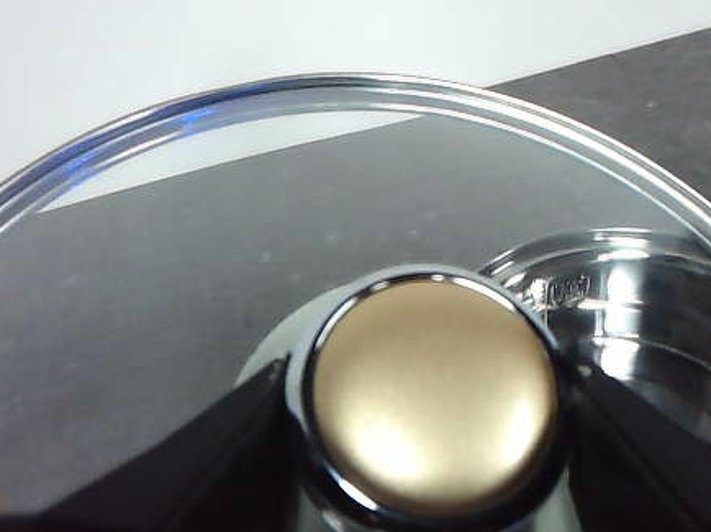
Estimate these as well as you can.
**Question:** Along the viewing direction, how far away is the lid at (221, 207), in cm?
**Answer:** The camera is 81.2 cm from the lid at (221, 207).

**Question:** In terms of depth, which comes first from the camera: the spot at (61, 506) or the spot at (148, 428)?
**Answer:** The spot at (61, 506) is the nearer one.

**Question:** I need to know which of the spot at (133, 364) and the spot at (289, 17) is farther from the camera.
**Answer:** The spot at (289, 17), it's more distant.

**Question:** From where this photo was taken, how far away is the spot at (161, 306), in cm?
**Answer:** Approximately 70.8 cm.

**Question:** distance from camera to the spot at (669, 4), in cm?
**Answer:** Maybe 88.5 cm.

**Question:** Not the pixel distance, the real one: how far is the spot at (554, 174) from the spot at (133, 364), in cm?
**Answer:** That's roughly 43.6 cm.

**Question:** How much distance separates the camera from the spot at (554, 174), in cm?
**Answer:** The spot at (554, 174) sits about 74.3 cm away.

